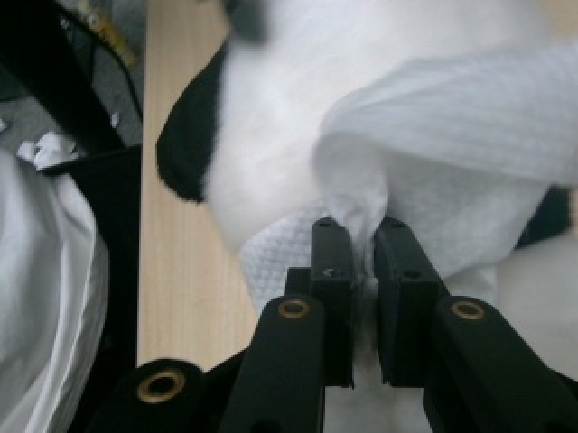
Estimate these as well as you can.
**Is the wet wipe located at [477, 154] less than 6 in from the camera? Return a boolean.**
true

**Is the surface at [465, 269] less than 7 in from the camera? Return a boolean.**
true

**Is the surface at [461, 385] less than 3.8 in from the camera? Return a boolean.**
true

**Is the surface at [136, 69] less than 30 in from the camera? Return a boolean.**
false

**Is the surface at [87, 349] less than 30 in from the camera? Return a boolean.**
true

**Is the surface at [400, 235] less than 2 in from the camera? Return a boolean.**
false

